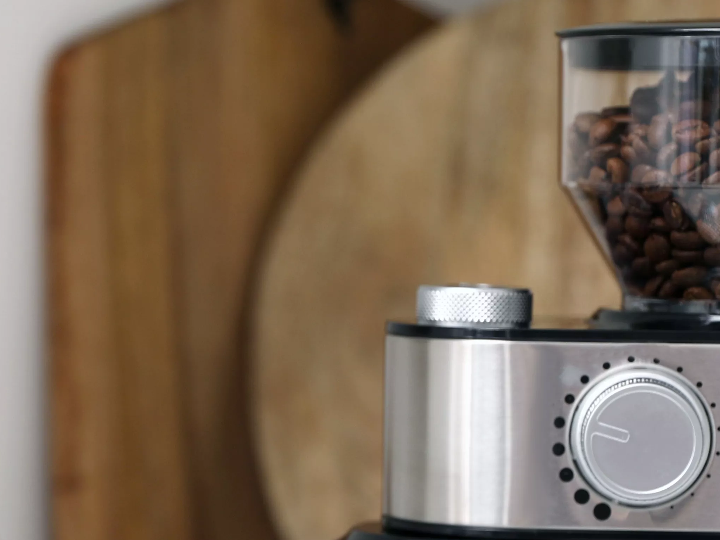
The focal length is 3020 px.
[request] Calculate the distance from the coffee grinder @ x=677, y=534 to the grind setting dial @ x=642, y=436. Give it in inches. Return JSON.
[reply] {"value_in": 1.3}
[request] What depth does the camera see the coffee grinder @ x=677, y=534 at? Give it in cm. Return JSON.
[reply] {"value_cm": 89.2}
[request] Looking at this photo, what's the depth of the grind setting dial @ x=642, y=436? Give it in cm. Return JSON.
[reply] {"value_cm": 88.3}
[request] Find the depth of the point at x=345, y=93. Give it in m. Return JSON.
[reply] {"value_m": 1.335}
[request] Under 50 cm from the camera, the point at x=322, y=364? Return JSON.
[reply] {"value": false}
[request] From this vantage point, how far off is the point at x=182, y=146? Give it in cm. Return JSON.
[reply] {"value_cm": 126.9}
